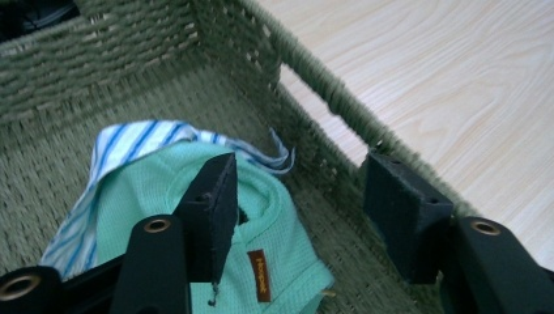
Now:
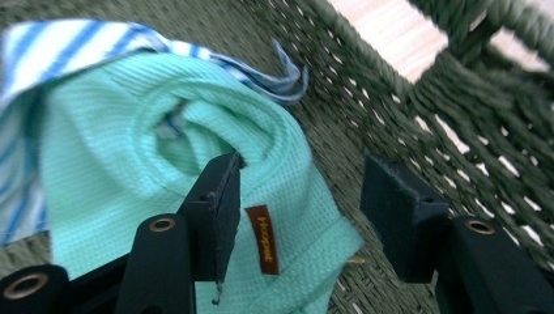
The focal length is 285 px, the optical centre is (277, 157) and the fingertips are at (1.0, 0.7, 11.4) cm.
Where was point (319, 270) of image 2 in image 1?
[300, 299]
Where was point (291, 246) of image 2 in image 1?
[280, 281]
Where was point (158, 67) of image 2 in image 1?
[191, 151]
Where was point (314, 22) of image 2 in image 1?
[297, 122]
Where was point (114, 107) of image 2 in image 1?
[159, 178]
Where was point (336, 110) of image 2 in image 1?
[316, 179]
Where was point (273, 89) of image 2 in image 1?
[270, 165]
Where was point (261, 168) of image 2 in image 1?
[260, 222]
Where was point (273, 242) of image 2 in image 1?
[267, 278]
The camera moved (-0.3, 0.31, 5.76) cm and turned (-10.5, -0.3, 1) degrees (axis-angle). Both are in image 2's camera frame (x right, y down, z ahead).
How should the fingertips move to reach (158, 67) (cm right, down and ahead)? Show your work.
In image 1: (191, 151)
Lens distortion: small
Without the rotation = (191, 151) rotated by (10.5, 0.3, -1) degrees = (190, 100)
Disparity in y = 100 - 67 = 33 px
Pixels from centre = 100 - 157 = -57 px
Depth = (focal length * move down - pixels from centre * move ahead) / disparity = (285 * 0.31 - (-57) * 5.76) / 33 = (88.35 - (-328.32)) / 33 = 416.67 / 33 = 12.6 cm
Right of the camera = (x - centre x) * depth / focal length = (158 - 277) * 12.6 / 285 = -5.3 cm
Down from the camera = (y - centre y) * depth / focal length = (67 - 157) * 12.6 / 285 = -4.0 cm
Offset = (right, down, depth) - fingertips = (-5.3, -4.0, 12.6) - (1.0, 0.7, 11.4) = (-6.3, -4.7, 1.2) cm
Is that point where the fingertips would close? no
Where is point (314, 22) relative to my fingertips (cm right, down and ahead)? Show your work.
In image 1: (297, 122)
Lens distortion: small
Without the rotation = (297, 122) rotated by (10.5, 0.3, -1) degrees = (298, 67)
Disparity in y = 67 - 22 = 45 px
Pixels from centre = 67 - 157 = -90 px
Depth = (focal length * move down - pixels from centre * move ahead) / disparity = (285 * 0.31 - (-90) * 5.76) / 45 = (88.35 - (-518.4)) / 45 = 606.75 / 45 = 13.5 cm
Right of the camera = (x - centre x) * depth / focal length = (314 - 277) * 13.5 / 285 = 1.8 cm
Down from the camera = (y - centre y) * depth / focal length = (22 - 157) * 13.5 / 285 = -6.4 cm
Offset = (right, down, depth) - fingertips = (1.8, -6.4, 13.5) - (1.0, 0.7, 11.4) = (0.8, -7.1, 2.1) cm
Is that point where the fingertips would close? no
